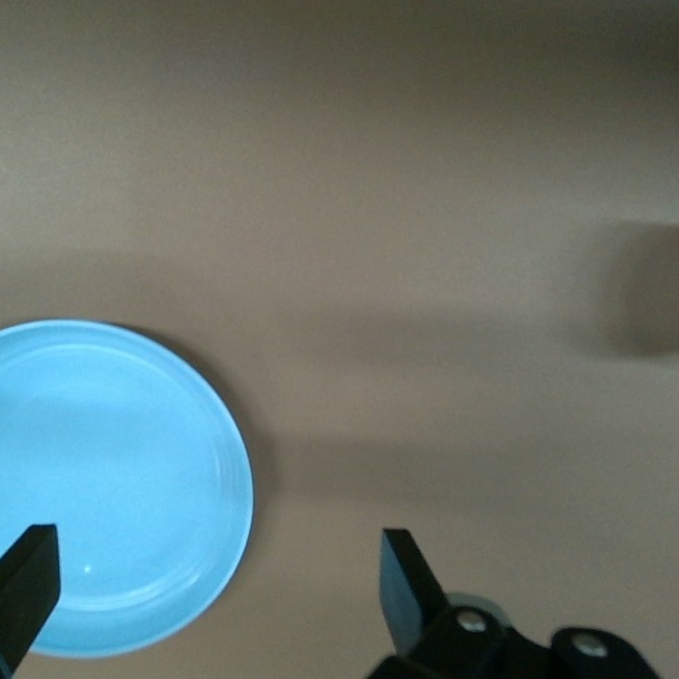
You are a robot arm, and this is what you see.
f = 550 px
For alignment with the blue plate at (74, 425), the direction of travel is left.
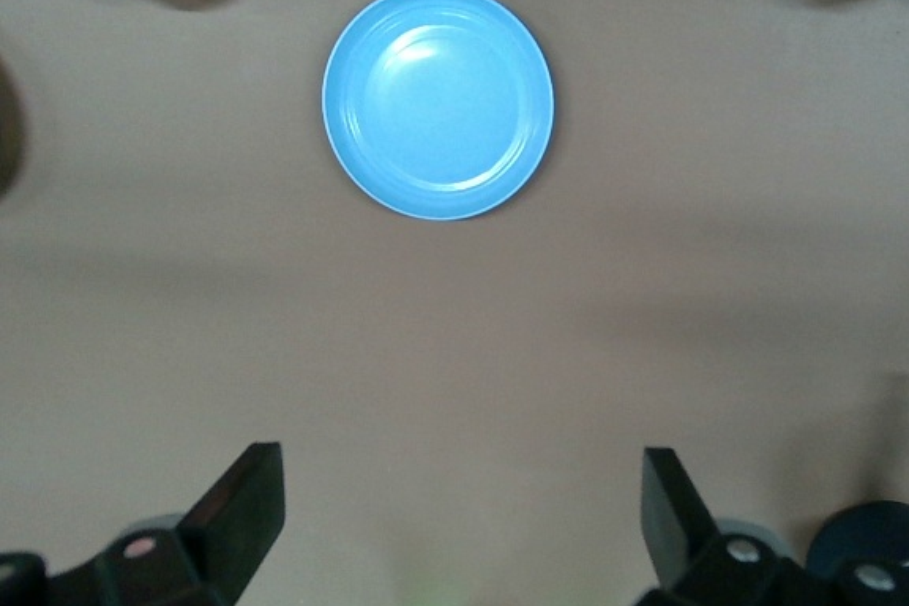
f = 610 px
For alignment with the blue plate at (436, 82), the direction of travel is left.
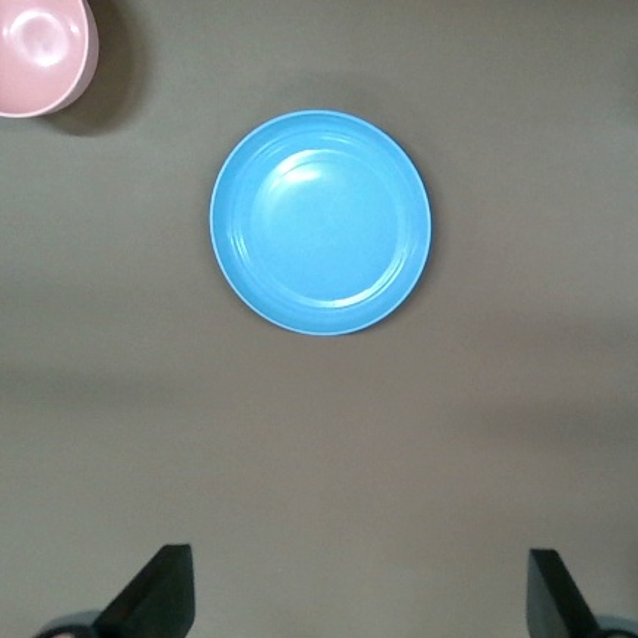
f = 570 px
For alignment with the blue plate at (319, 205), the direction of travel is left.
